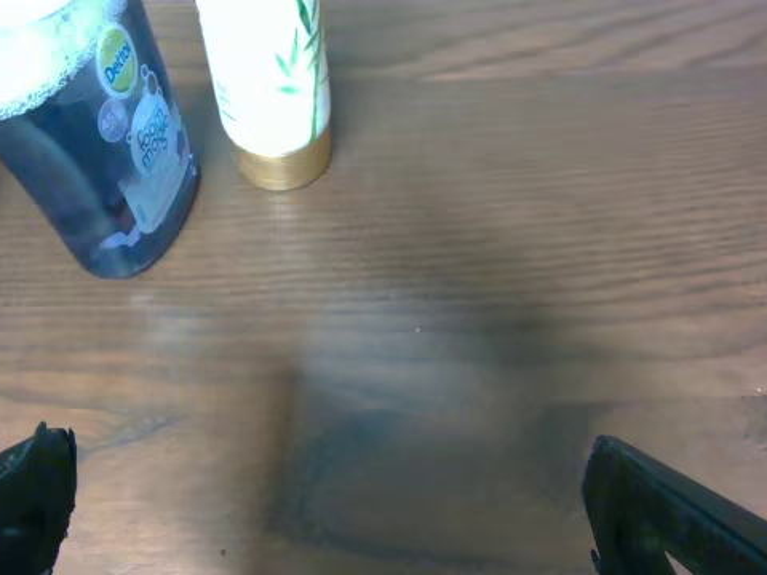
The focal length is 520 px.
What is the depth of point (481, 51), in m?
0.287
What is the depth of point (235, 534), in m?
0.170
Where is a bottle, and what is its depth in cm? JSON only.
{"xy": [262, 32], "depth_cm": 17.7}
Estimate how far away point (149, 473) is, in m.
0.181
